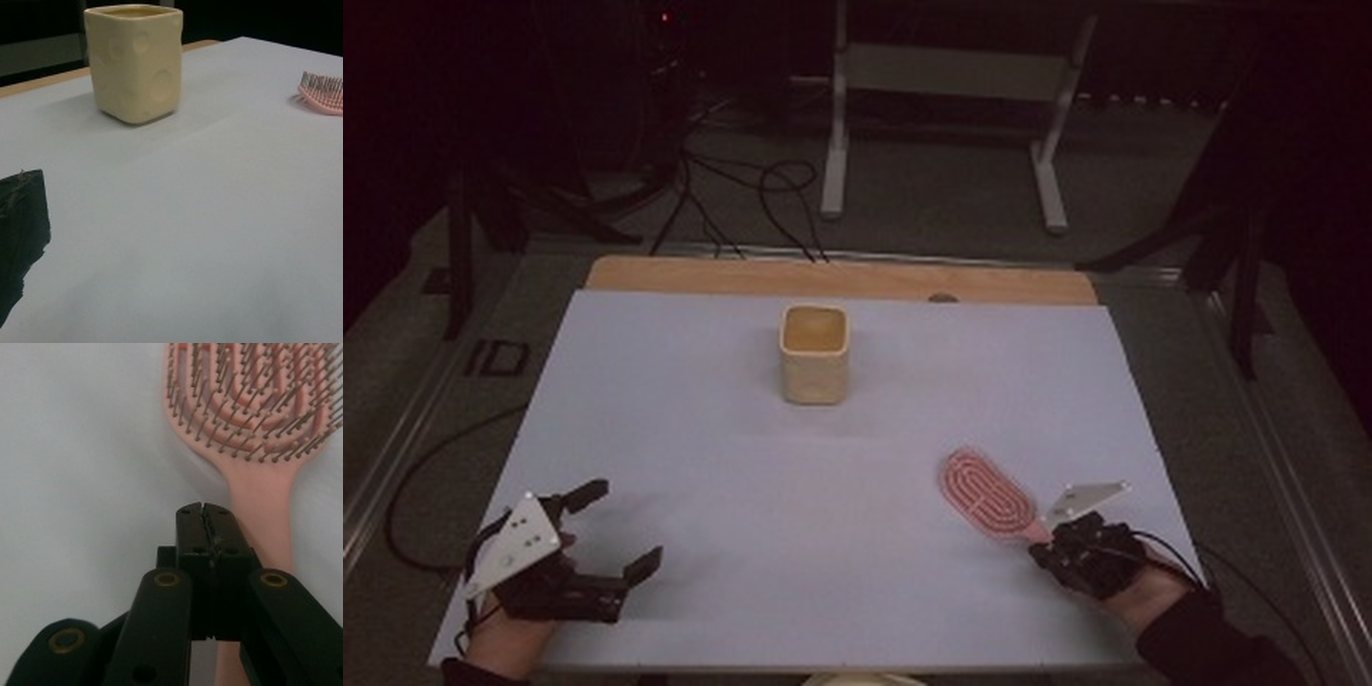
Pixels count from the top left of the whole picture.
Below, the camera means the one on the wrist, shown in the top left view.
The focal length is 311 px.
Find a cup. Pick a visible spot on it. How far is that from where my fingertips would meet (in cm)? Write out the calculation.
Where the fingertips would meet: pixel (199, 177), depth ≈ 11.2 cm
Cup: pixel (136, 60), depth ≈ 29.8 cm
Forward = object depth - fingertip depth = 29.8 - 11.2 = 18.6 cm
Right of the fingertips ≈ -4.4 cm
Down from the fingertips ≈ -10.9 cm
Distance = √(forward² + right² + down²) = √(18.6² + (-4.4)² + (-10.9)²) = 22.0 cm
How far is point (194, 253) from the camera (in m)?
0.201
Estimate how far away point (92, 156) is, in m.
0.294
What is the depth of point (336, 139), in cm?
32.9
